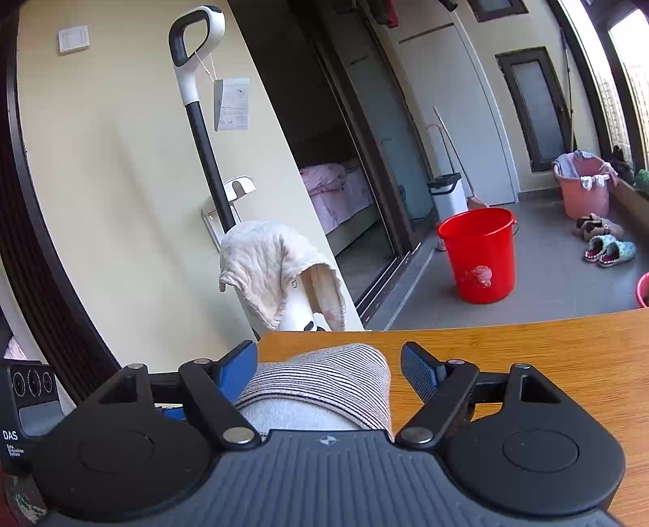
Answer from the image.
Input: distance from point (382, 114) to point (489, 253)? I need it in m.
Output: 1.629
Input: Could you check if point (315, 93) is closer to the camera than 3.7 m?
Output: yes
Input: Figure out whether point (382, 114) or point (229, 40) is nearer the camera.
Output: point (229, 40)
